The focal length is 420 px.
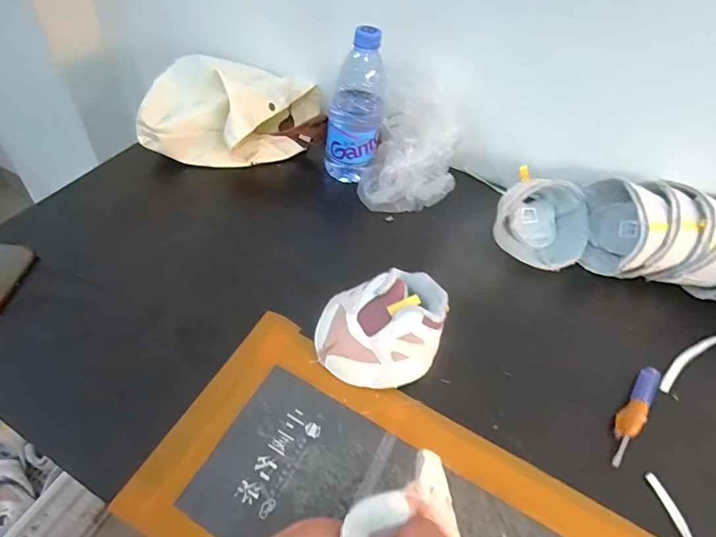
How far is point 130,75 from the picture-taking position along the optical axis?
879mm

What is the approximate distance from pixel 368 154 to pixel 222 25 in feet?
2.115

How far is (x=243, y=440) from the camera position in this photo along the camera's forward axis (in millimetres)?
358

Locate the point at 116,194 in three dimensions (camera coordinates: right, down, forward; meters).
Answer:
(-0.332, -0.101, 0.547)

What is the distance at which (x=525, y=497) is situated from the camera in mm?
366

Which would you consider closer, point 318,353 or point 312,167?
point 318,353

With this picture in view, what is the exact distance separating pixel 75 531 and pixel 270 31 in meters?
1.217

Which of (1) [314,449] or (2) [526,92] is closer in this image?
(1) [314,449]

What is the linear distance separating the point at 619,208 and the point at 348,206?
368 millimetres

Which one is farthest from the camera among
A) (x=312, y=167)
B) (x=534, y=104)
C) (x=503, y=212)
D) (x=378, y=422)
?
(x=534, y=104)

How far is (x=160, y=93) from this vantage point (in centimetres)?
57.1

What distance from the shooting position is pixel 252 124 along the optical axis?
585 millimetres

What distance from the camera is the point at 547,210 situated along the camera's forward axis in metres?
0.590

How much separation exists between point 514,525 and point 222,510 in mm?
234

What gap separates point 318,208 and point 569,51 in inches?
34.59

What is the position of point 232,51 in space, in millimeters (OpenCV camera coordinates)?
(-312, -533, 1011)

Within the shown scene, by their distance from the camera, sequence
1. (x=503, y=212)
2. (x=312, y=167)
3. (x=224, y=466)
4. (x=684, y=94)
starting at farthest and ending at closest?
(x=684, y=94)
(x=312, y=167)
(x=503, y=212)
(x=224, y=466)

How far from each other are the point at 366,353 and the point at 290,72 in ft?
3.174

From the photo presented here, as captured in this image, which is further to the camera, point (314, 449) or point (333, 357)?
point (333, 357)

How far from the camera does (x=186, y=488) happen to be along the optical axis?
0.329m

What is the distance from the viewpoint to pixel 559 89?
1.116 metres

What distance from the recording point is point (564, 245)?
566mm

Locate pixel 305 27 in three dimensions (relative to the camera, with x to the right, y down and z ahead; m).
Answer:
(-0.143, -0.627, 1.091)
